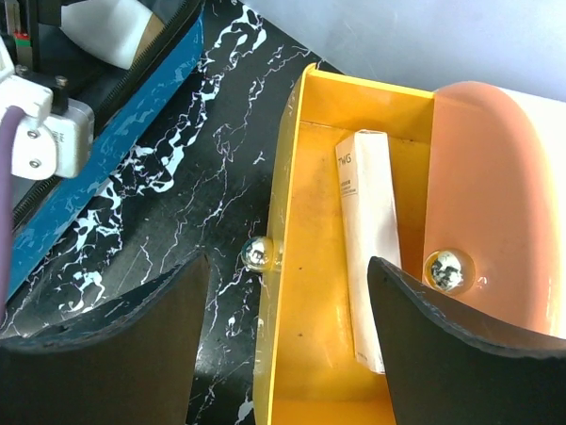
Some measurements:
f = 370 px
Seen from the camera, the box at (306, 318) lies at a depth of 0.271 meters.
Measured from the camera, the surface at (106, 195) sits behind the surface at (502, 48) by 0.090 meters.
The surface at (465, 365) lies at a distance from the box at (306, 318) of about 0.212 meters.
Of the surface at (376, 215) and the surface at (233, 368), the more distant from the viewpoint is the surface at (233, 368).
